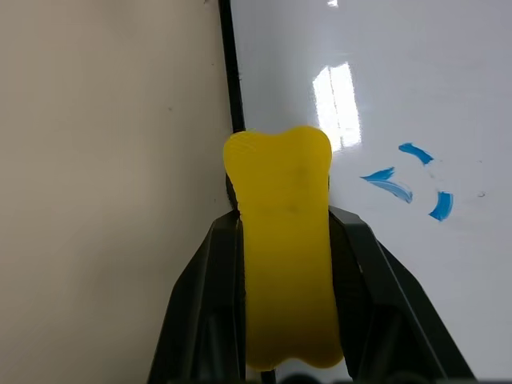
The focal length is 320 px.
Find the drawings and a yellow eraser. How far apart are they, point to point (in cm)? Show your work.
Drawings: at (387, 184), depth: about 10.1 cm
Yellow eraser: at (284, 241), depth: about 8.0 cm
Gap across the image: about 3.8 cm
Depth gap = 10.1 - 8.0 = 2.1 cm
Straight-line distance = sqrt(gap across the image^2 + depth gap^2) = sqrt(3.8^2 + 2.1^2) = 4.3 cm
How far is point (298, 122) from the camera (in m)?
0.107
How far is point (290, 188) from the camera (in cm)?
8.4
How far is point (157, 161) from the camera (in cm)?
10.6
